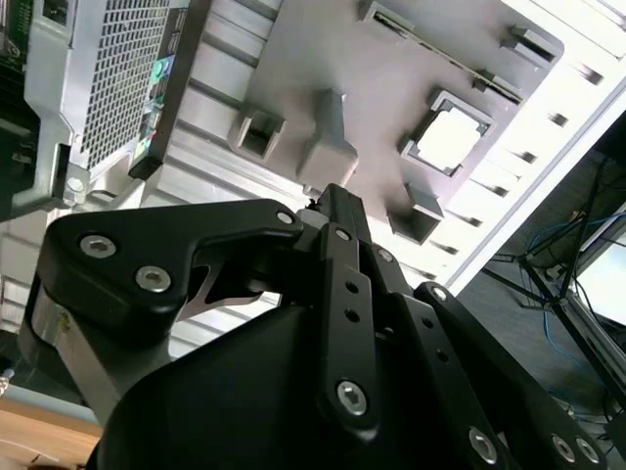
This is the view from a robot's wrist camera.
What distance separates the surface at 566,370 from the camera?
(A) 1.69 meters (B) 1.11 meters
A
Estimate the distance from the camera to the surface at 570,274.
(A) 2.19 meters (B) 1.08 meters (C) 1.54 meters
B
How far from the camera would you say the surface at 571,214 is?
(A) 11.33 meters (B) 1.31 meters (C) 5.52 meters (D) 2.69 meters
B
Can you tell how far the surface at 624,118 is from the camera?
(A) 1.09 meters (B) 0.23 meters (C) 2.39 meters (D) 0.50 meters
A
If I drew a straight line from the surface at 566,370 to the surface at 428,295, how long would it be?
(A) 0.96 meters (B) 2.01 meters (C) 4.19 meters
B
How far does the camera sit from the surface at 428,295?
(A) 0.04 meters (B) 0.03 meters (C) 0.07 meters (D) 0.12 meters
D
